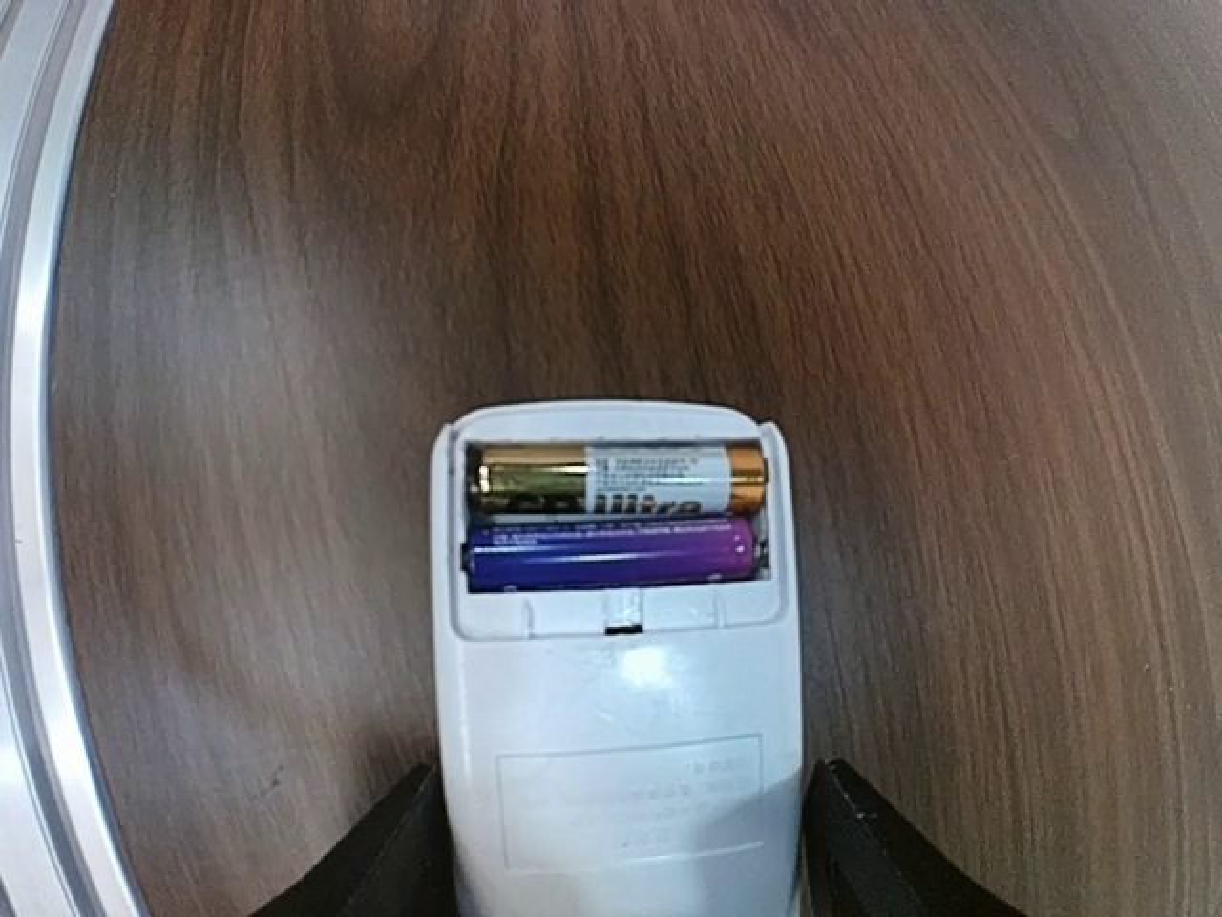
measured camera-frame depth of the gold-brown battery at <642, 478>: 8.7 cm.
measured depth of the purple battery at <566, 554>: 8.4 cm.
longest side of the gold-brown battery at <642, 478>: 4.1 cm.
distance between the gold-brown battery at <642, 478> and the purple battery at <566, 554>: 1.4 cm.
